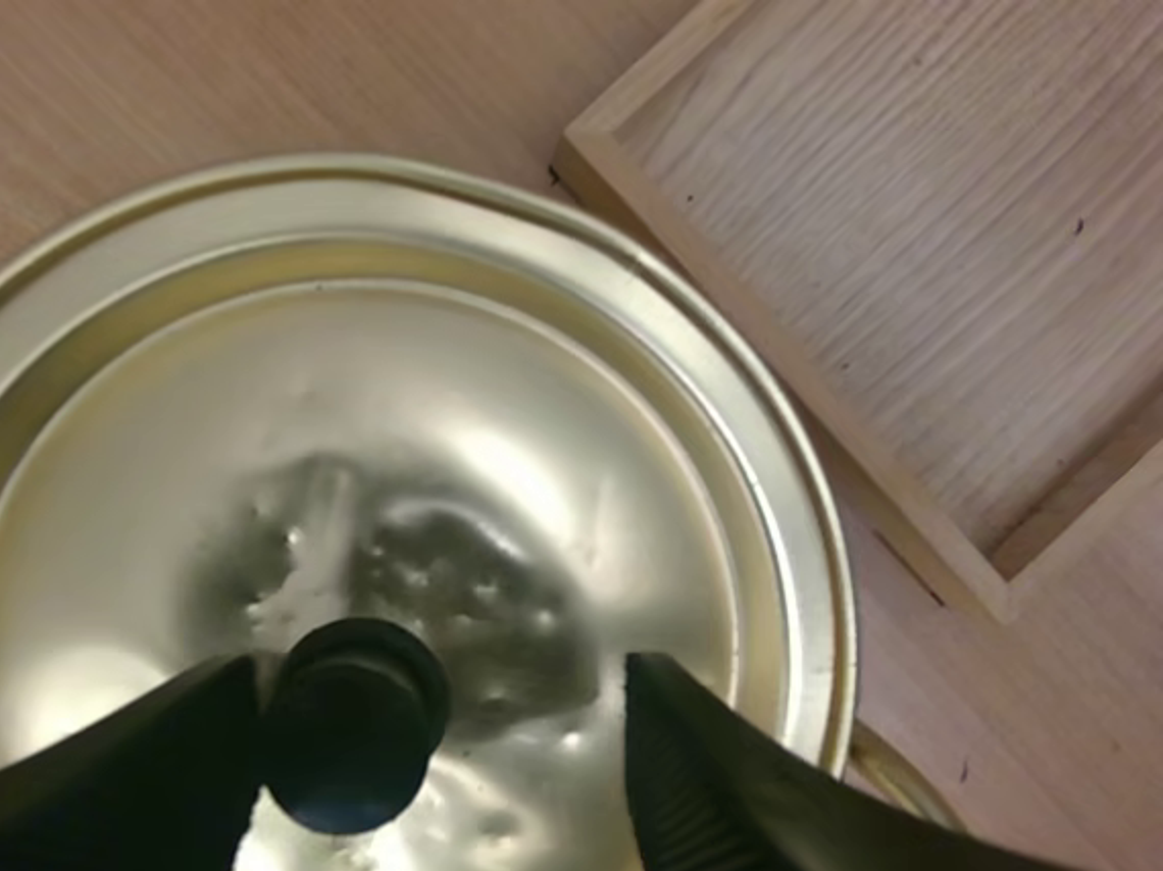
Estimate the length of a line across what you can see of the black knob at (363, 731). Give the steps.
Physical span ≈ 2.3 cm
Endpoints: (274, 693), (426, 758)
Apparent span = √((426 - 274)² + (758 - 693)²) = 165 px
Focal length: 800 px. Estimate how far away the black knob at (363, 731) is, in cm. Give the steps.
Distance from the camera = focal length · physical span / apparent span = 800 · 2.3 / 165 = 11.2 cm
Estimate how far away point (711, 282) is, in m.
0.184
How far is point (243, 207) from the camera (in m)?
0.126
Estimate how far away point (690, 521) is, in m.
0.143
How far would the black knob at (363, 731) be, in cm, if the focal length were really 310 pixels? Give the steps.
Distance from the camera = focal length · physical span / apparent span = 310 · 2.3 / 165 = 4.3 cm
